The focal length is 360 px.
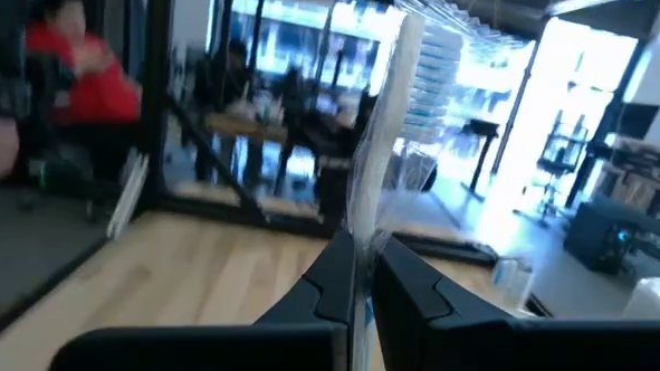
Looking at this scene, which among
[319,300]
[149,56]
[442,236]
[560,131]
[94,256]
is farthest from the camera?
[560,131]

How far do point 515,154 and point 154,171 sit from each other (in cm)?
454.3

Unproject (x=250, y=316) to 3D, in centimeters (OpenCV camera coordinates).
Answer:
(-10.5, 17.4, 48.1)

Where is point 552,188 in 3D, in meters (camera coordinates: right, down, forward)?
(2.498, 0.032, 4.026)

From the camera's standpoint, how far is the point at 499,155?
4.445 metres

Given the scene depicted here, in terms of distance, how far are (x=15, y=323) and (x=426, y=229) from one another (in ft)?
2.365

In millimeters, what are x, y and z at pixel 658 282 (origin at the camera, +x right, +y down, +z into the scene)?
(278, 82, 301)

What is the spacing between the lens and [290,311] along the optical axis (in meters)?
0.061

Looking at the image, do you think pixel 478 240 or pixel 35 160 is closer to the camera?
pixel 35 160

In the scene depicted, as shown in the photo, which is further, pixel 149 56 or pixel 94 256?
pixel 149 56

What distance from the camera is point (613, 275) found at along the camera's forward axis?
9.265ft

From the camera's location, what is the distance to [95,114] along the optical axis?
2.102 metres

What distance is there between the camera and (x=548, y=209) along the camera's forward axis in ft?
12.706

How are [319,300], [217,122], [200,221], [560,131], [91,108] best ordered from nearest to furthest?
[319,300], [200,221], [217,122], [91,108], [560,131]

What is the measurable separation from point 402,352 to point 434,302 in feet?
0.051

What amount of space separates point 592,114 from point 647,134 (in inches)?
27.36

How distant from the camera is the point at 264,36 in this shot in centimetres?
344.9

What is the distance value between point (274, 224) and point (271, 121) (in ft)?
3.856

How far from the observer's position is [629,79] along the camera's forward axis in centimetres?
387.0

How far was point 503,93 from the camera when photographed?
14.339ft

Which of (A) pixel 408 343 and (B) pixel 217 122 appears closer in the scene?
(A) pixel 408 343

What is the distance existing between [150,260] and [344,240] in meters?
0.541

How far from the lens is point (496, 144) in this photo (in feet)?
14.298
